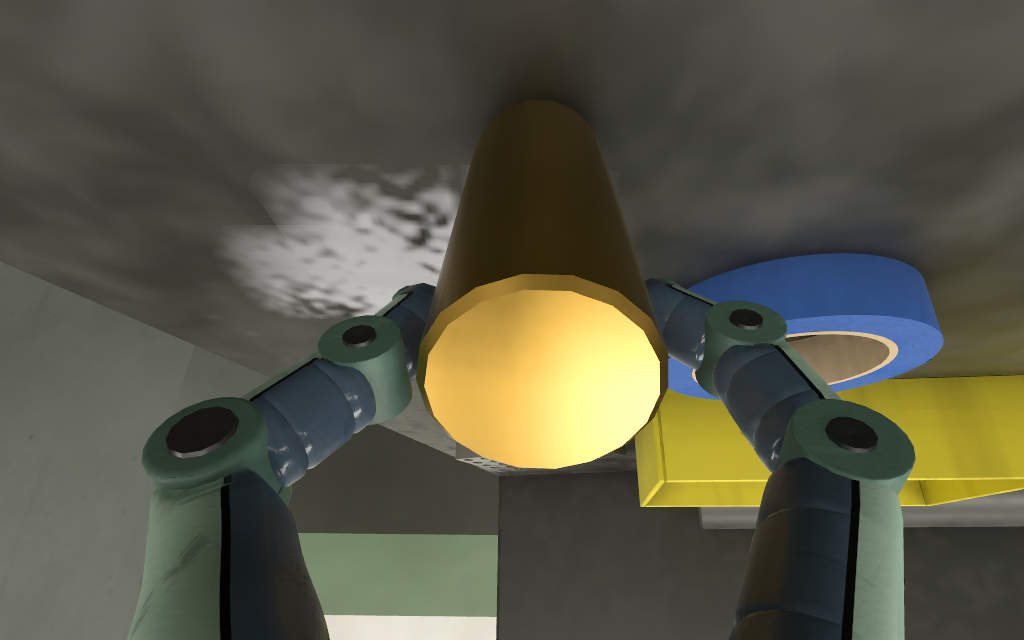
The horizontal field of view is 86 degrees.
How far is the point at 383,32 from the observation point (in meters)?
0.121

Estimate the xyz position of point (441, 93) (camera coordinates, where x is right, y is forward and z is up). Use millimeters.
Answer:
(-17, 137, 56)

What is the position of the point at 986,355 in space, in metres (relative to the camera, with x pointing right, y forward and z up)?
(0.258, 0.301, -0.019)

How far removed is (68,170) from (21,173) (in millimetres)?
15

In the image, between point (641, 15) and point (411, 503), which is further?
point (411, 503)

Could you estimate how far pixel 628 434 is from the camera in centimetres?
7.8

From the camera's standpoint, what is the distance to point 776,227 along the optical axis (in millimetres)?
189

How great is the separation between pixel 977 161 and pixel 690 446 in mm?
220

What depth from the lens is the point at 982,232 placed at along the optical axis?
0.627ft

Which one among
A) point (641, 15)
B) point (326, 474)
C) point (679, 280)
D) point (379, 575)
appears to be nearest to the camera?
point (641, 15)

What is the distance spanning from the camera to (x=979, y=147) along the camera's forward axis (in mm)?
153

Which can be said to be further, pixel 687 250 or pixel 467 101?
pixel 687 250

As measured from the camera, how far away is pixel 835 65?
128 mm

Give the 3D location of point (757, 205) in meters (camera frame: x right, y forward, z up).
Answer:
(0.079, 0.178, 0.037)

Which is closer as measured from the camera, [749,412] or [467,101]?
[749,412]

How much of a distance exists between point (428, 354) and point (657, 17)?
9.3 centimetres

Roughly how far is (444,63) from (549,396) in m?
0.091

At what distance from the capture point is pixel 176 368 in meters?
1.029

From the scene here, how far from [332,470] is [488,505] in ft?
2.205

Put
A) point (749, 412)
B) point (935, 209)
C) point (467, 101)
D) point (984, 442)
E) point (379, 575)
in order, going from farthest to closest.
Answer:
point (379, 575), point (984, 442), point (935, 209), point (467, 101), point (749, 412)

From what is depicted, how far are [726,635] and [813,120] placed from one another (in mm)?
610

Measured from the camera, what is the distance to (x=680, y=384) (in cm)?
27.1

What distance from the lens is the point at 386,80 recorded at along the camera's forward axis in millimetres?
133
